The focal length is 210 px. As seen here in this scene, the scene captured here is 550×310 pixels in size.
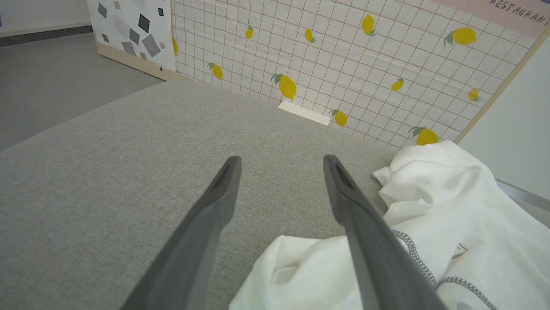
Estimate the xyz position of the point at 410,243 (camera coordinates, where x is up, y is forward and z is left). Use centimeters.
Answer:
(-7.5, 16.0, -10.7)

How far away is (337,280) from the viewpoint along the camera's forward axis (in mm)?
141

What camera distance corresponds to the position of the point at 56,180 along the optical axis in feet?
0.617

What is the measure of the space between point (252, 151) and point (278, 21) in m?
0.667

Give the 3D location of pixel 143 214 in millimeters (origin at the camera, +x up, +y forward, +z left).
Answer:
(-58, 180, 114)

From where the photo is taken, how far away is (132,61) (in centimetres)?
109.9

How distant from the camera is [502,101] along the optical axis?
30.87 inches

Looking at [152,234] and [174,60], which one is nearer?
[152,234]

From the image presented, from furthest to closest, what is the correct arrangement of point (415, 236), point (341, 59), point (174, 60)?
point (174, 60), point (341, 59), point (415, 236)

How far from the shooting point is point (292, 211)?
0.689 feet

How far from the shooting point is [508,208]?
0.740 feet

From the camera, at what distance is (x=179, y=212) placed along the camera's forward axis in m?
0.188

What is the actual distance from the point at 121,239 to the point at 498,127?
1291mm

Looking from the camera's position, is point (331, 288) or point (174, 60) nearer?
point (331, 288)

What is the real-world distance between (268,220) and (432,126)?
32.71 inches

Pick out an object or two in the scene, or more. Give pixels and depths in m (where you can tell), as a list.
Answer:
- lemon-patterned wall panel [343, 51]: 0.733 m
- shirt [451, 203]

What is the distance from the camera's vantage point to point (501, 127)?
2.780 feet

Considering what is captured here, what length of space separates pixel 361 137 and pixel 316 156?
0.656 m
